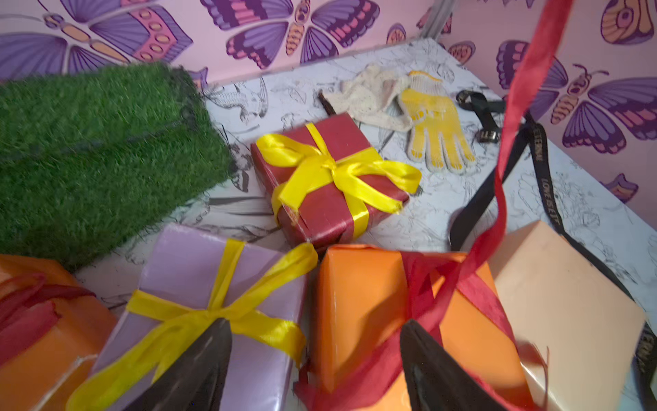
Question: Measure the sideways offset of the shiny yellow ribbon seen at (x=163, y=346) from the jaws. Round it.
Answer: Should be 11 centimeters to the left.

Question: What translation, sideways and vertical only, points the jaws at the glove seen at (x=436, y=133)? Round it.
Answer: Jog 22 centimeters to the right and 0 centimeters up.

Question: The orange box seen at (x=46, y=371) — left of the gripper or not?
Answer: yes

Question: Along the viewing direction, how far away is the orange box seen at (x=46, y=371)? Round it.
Answer: 15 centimeters.

